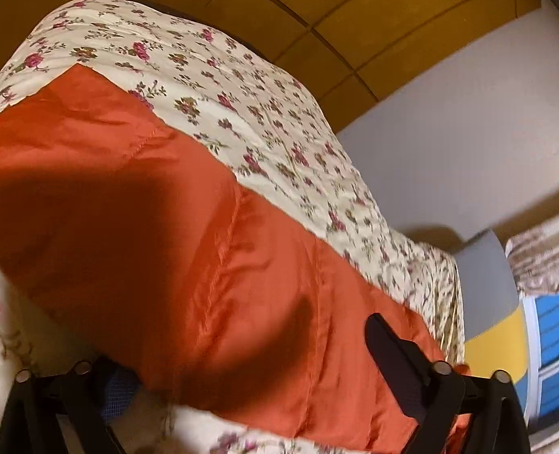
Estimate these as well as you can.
[request] What is the true 3D distance from pixel (335,255) to pixel (65,304) in meters?
[reply] Best guess: 0.19 m.
[request] Tell me if pixel (194,402) is beyond 0.034 m from the camera.
[reply] yes
[request] Estimate the camera's range to pixel (403,112). Use meters.
[reply] About 1.33 m.
[request] Determine whether pixel (335,255) is located at a distance greater than 0.09 m from the camera.
[reply] yes
[request] Looking at this photo, is pixel (90,320) or pixel (358,119) farther from where the picture was taken?
[reply] Pixel (358,119), by depth.
[request] Report the point-to-point distance between pixel (258,366) and pixel (403,112). Use meters.
[reply] Best guess: 1.66 m.
[request] Note to self: check how much farther pixel (258,366) is from the camera than pixel (65,304). Use meters.
[reply] It's 0.05 m farther away.
[request] Report the point-to-point distance between pixel (90,320) and pixel (358,119). Use meters.
[reply] Best guess: 1.74 m.
